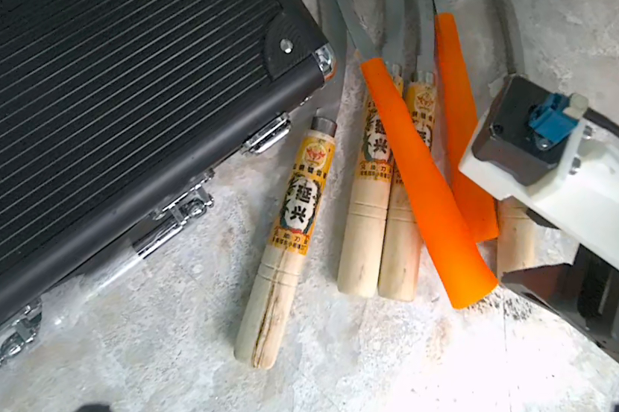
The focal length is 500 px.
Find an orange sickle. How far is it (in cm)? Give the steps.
Location: (466, 275)
Edges: (366, 83), (478, 300)
Span in the image = sqrt((478 - 366)^2 + (300 - 83)^2) = 244 px
Physical span ≈ 13.2 cm
Distance = focal length * physical span / span in the image = 500 * 13.2 / 244 = 27.0 cm
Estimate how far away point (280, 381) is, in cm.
29.7
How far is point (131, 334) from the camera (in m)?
0.276
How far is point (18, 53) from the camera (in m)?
0.218
